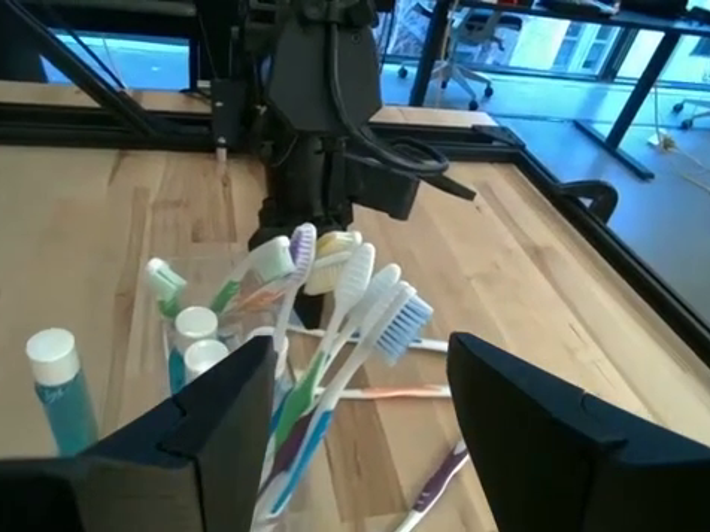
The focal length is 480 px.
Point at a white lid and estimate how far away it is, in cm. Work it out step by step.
Pixel: (49, 347)
Endpoints: (46, 329), (58, 383)
Apparent size = sqrt((58 - 46)^2 + (383 - 329)^2) = 55 px
Real size ≈ 2.8 cm
Distance = focal length * real size / apparent size = 480 * 2.8 / 55 = 24.4 cm
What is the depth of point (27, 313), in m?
0.366
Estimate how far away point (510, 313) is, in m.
0.446
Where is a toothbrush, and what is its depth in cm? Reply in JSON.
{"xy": [434, 486], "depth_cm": 30.4}
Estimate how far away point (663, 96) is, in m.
3.572
